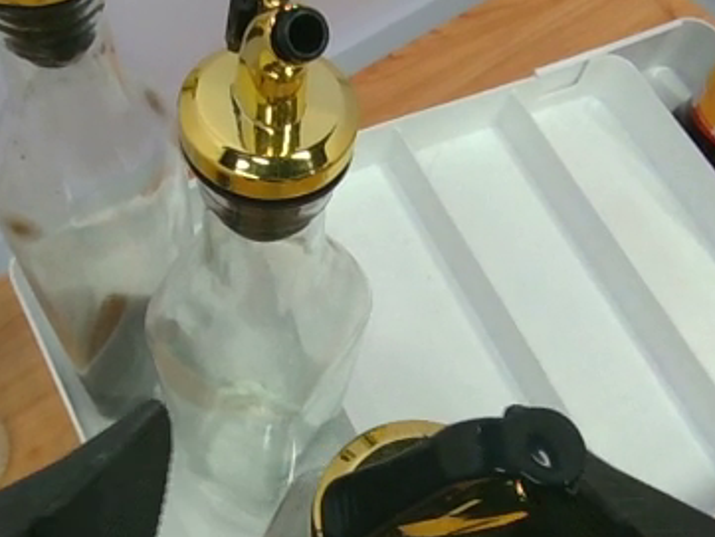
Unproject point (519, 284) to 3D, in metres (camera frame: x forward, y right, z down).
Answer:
(0.448, 0.093, 0.010)

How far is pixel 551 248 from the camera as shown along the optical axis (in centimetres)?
46.1

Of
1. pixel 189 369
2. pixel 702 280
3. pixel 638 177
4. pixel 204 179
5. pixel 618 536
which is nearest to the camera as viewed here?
pixel 618 536

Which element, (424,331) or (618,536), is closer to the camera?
(618,536)

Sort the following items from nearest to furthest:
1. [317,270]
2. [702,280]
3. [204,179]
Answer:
[204,179] → [317,270] → [702,280]

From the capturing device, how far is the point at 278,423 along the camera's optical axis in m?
0.242

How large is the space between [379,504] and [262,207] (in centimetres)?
7.0

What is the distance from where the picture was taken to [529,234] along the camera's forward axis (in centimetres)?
46.4

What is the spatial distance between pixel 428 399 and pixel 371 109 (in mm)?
198

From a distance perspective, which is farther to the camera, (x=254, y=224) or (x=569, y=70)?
(x=569, y=70)

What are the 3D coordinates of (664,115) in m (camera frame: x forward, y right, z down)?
(0.479, 0.186, -0.092)

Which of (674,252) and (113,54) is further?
(674,252)

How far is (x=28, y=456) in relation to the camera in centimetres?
36.9

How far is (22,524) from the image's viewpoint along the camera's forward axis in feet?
0.286

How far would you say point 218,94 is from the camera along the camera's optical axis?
0.483 ft

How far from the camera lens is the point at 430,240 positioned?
17.80 inches

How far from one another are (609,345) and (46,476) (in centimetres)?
37.7

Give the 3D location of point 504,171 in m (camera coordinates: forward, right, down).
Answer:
(0.485, 0.090, -0.059)

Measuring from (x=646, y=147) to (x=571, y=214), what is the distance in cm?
8.1

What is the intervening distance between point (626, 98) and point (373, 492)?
0.454m

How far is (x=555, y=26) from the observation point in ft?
1.845

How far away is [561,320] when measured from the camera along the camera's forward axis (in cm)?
43.8
